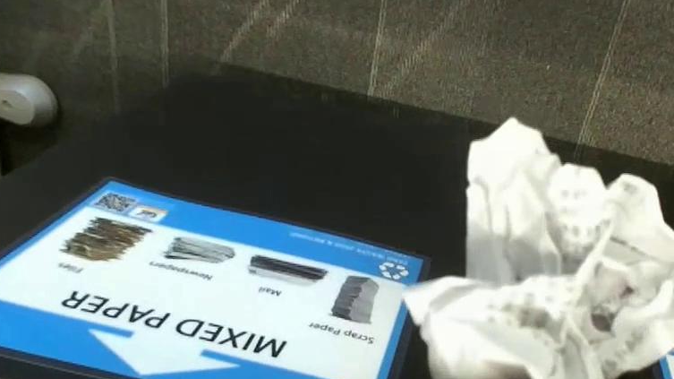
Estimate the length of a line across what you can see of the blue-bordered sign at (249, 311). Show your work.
Actual size ≈ 28.4 cm
Edges: (6, 255), (399, 346)
Apparent size = √((399 − 6)² + (346 − 255)²) = 403 px
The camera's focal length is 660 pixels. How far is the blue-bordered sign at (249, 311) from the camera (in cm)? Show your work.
Depth = focal length × actual size / apparent size = 660 × 28.4 / 403 = 46.5 cm
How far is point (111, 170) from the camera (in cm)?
60.6
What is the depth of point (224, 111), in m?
0.798
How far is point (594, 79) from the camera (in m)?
0.890
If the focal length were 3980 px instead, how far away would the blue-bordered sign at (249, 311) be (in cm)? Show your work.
Depth = focal length × actual size / apparent size = 3980 × 28.4 / 403 = 280.5 cm
